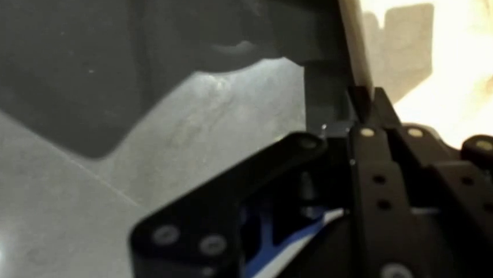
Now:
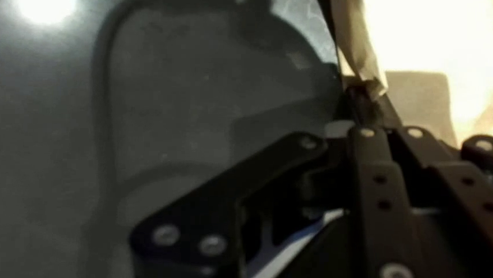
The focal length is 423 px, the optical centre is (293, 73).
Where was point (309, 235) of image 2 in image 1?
on the gripper
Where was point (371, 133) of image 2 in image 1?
on the gripper
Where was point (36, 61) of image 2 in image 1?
out of view
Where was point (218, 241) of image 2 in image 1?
on the gripper
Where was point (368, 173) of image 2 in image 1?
on the gripper
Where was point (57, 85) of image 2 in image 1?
out of view
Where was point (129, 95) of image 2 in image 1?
out of view
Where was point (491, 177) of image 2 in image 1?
on the gripper
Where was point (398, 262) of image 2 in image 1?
on the gripper
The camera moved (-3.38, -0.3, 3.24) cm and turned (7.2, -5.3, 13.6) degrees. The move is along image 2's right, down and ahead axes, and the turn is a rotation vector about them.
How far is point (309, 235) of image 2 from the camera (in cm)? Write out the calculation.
In image 1: it moves with the camera, so can't triangulate
Depth ~ 11.9 cm
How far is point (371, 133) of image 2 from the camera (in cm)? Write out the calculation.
In image 1: it moves with the camera, so can't triangulate
Depth ~ 12.6 cm
